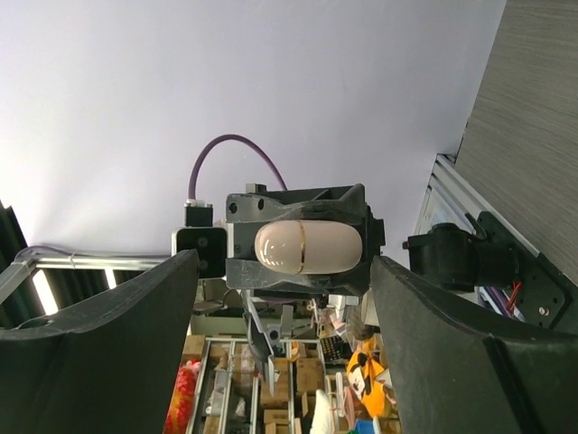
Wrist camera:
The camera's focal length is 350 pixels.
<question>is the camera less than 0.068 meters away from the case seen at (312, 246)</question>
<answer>no</answer>
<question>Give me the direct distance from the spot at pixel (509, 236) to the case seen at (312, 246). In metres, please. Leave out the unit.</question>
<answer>0.455</answer>
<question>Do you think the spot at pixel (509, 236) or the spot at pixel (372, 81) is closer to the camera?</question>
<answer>spot at pixel (509, 236)</answer>
